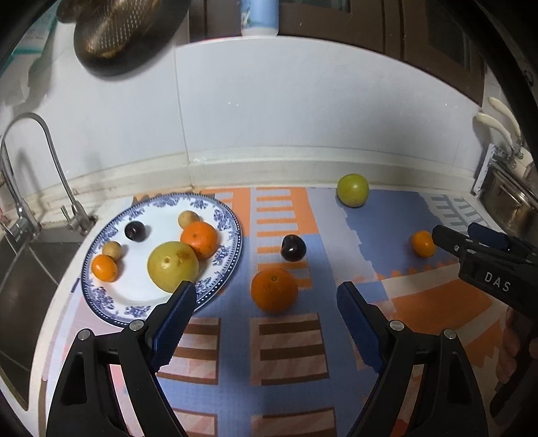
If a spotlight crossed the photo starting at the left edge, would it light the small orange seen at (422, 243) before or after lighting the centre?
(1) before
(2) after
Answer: 2
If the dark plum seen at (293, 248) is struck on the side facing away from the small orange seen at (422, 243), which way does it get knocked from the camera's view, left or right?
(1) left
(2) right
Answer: 2
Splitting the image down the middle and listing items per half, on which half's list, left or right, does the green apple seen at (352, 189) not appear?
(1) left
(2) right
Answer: 1
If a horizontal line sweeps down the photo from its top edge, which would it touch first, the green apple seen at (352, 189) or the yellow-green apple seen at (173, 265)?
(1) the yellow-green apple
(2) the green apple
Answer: 2
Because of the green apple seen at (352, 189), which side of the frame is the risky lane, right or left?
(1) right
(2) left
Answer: 1
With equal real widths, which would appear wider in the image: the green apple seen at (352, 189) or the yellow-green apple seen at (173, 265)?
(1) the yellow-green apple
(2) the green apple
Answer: 1
